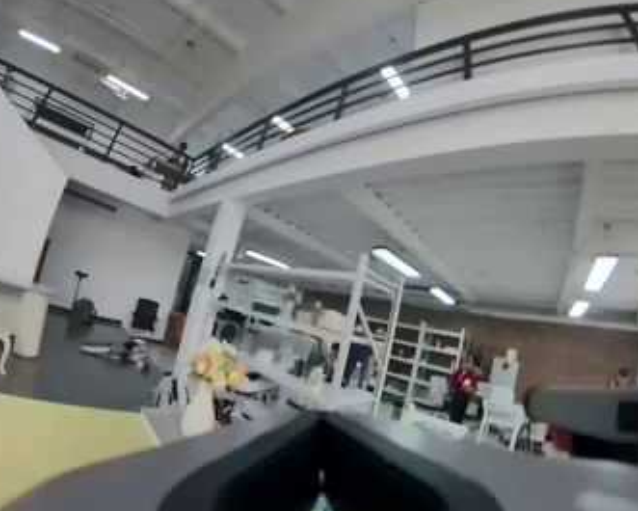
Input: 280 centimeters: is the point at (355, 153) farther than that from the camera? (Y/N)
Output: N.
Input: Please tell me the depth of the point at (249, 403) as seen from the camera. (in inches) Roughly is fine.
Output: 90 inches.
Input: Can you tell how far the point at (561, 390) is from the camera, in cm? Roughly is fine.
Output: 14 centimeters.
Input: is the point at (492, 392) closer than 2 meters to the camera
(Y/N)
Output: N.
